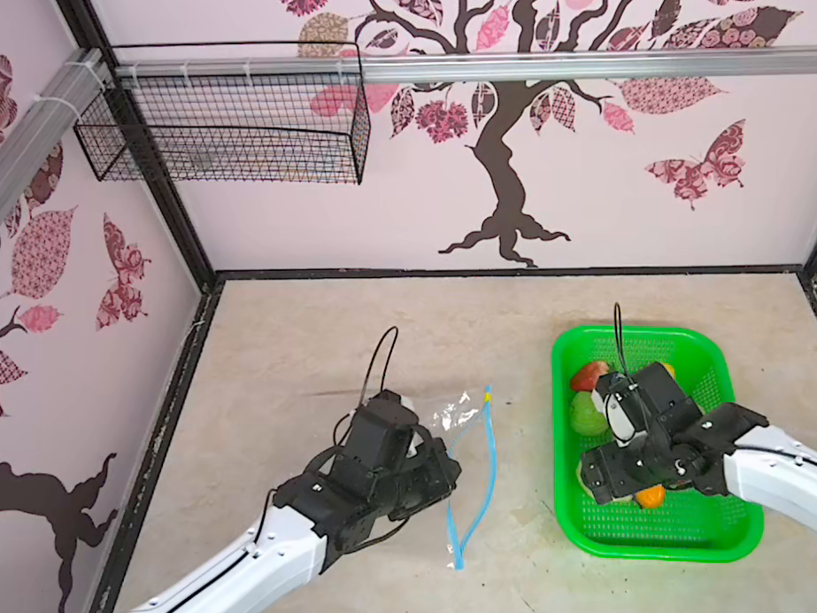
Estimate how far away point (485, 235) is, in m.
1.23
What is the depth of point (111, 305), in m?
0.99
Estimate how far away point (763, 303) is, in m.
1.20
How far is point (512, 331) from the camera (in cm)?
115.4
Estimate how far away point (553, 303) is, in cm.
119.7
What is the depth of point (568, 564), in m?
0.89
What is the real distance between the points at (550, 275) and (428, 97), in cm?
40.4
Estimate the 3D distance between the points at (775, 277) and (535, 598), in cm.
77.5
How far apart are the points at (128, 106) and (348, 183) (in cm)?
37.4
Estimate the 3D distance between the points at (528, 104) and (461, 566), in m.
0.70
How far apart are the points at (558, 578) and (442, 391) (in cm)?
35.3
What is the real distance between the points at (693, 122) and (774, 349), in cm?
41.2
